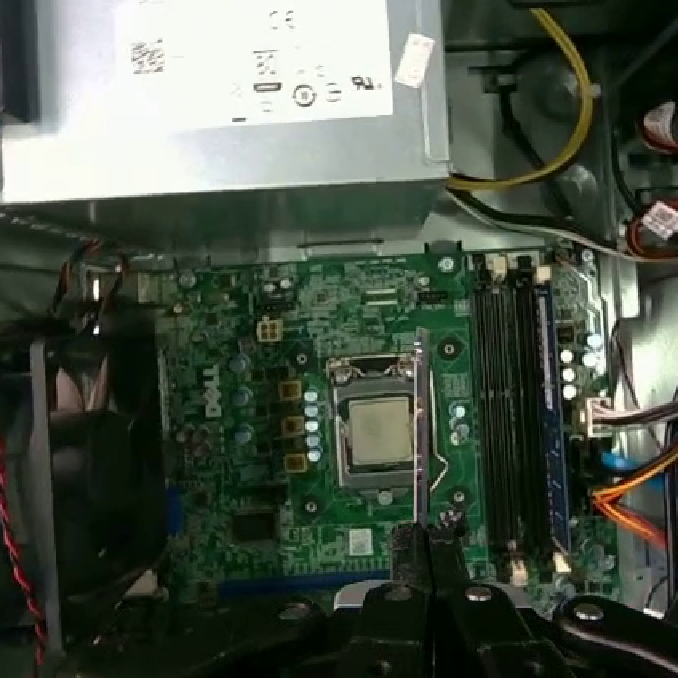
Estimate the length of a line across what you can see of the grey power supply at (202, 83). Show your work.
True size ≈ 11.6 cm
Endpoints: (39, 92), (443, 71)
Size in pixels = √((443 − 39)² + (92 − 71)²) = 405 px
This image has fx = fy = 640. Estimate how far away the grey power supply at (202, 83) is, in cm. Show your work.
Depth = focal length × true size / size in pixels = 640 × 11.6 / 405 = 18.3 cm
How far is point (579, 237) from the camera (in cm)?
31.7
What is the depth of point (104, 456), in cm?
21.9
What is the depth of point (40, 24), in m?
0.18
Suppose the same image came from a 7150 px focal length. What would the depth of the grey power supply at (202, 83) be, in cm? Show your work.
Depth = focal length × true size / size in pixels = 7150 × 11.6 / 405 = 204.8 cm
